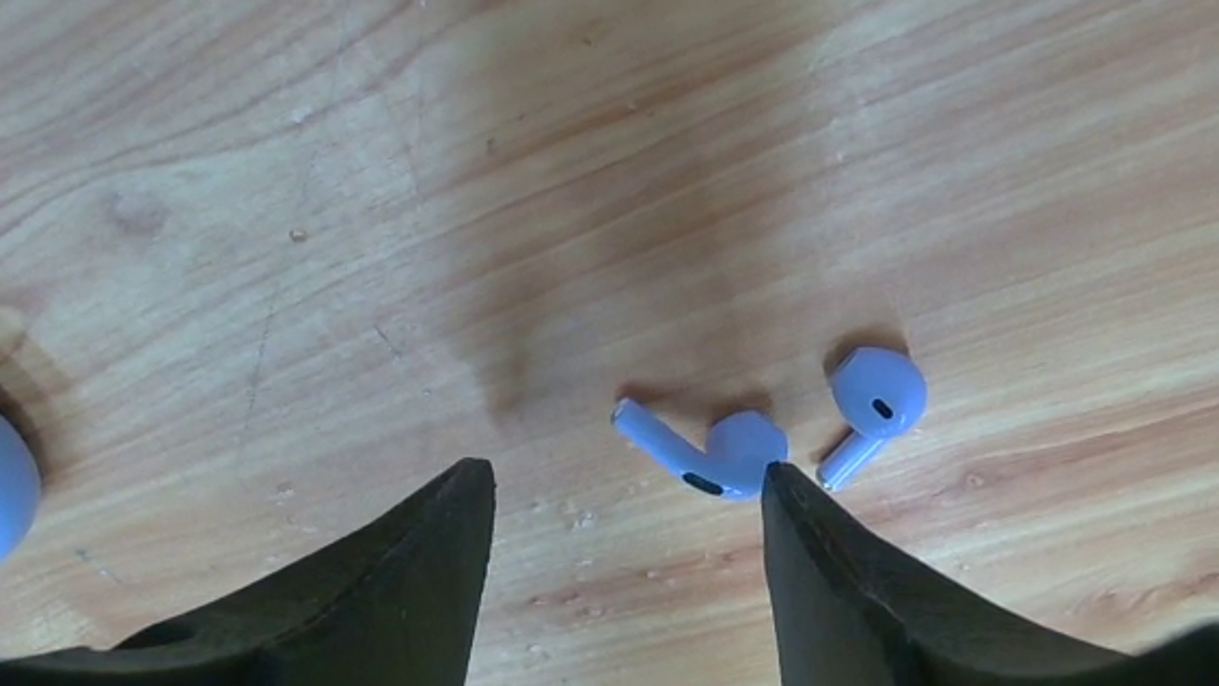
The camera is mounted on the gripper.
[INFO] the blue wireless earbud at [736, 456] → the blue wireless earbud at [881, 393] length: 2.9 cm
